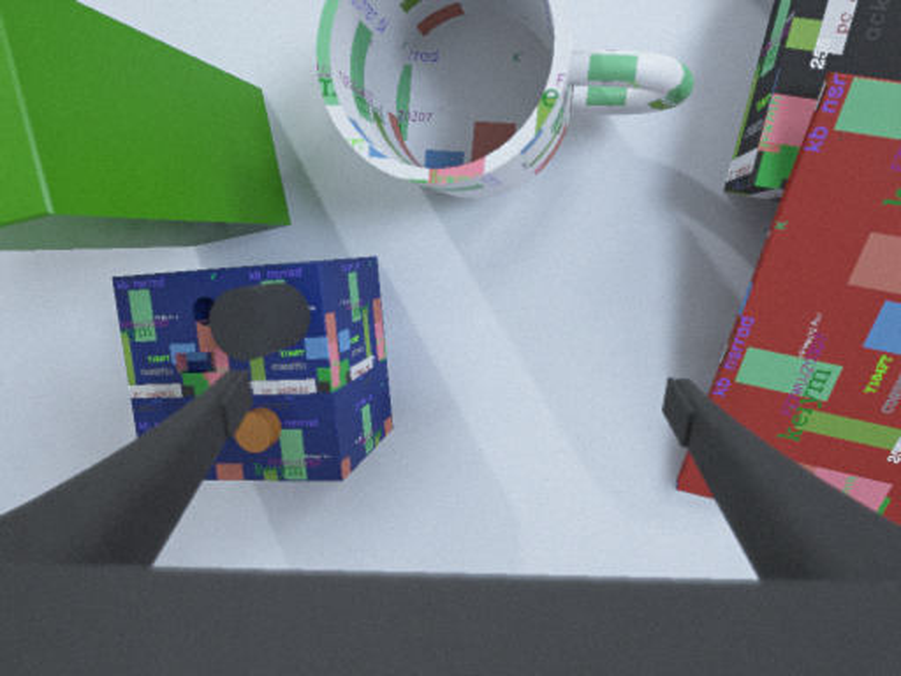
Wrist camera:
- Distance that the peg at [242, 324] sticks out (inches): 0.9 inches
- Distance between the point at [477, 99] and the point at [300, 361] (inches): 4.8 inches
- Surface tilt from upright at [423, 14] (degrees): 0 degrees
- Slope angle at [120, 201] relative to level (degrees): 90 degrees
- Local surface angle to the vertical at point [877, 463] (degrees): 73 degrees
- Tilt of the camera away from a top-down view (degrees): 15 degrees
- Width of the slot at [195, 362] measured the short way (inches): 0.3 inches
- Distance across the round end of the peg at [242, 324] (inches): 0.9 inches
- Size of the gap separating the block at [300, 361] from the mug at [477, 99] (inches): 1.5 inches
